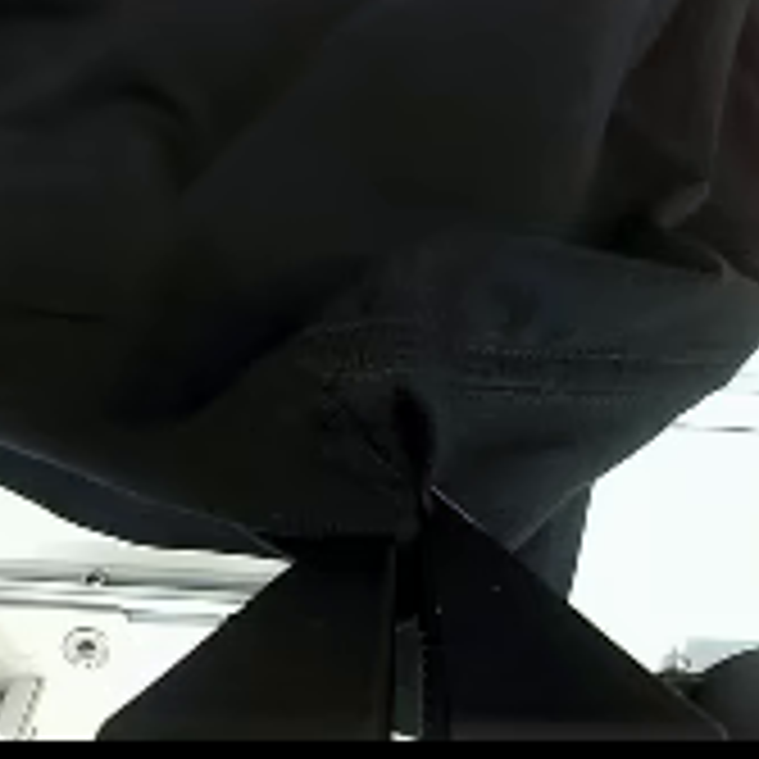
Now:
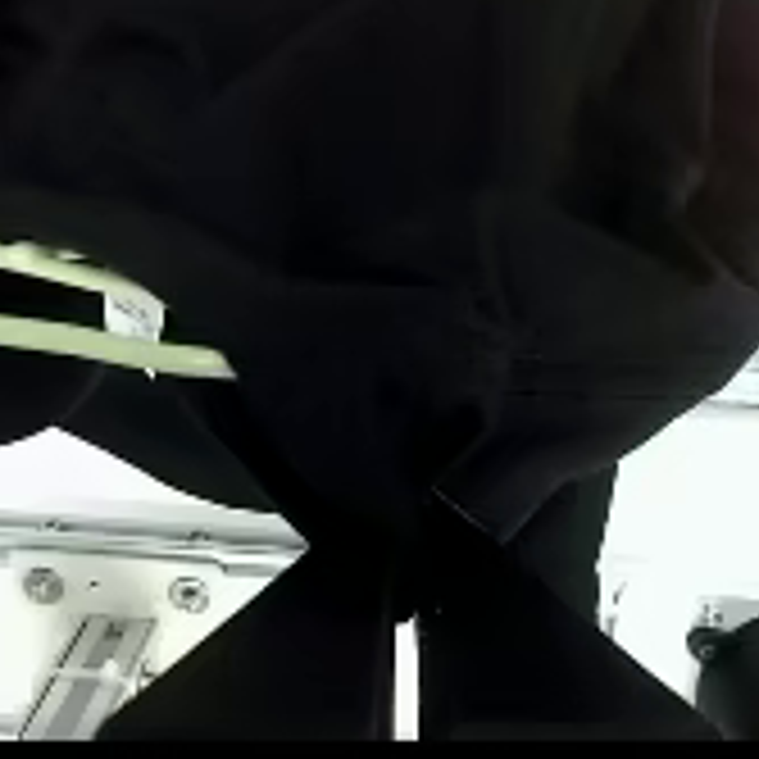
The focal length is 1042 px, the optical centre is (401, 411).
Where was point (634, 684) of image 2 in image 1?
on the gripper
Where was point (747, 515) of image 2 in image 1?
[718, 549]
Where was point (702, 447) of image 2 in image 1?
[675, 476]
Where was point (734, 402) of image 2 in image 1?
[712, 427]
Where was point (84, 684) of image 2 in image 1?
out of view
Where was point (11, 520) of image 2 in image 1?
out of view
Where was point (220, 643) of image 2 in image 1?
on the gripper
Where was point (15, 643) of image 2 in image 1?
out of view
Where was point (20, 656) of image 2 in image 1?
out of view
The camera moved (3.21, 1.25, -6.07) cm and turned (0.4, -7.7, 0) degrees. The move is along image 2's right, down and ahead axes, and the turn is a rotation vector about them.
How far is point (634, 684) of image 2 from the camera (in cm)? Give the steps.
Same point in image 1: it moves with the camera, so can't triangulate
Depth ≈ 15.5 cm
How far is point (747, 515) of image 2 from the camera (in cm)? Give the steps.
Same point in image 1: (718, 549)
Lens distortion: small
Without the rotation = (718, 549) rotated by (-0.4, 7.7, 0) degrees = (879, 564)
Shift in x = 879 − 747 = 132 px
Pixels from centre = 879 − 401 = 478 px
Depth = (focal length × move right − pixels from centre × move ahead) ÷ shift = (1042 × 3.21 − 478 × (-6.07)) ÷ 132 = (3344.82 − (-2901.46)) ÷ 132 = 6246.28 ÷ 132 = 47.3 cm
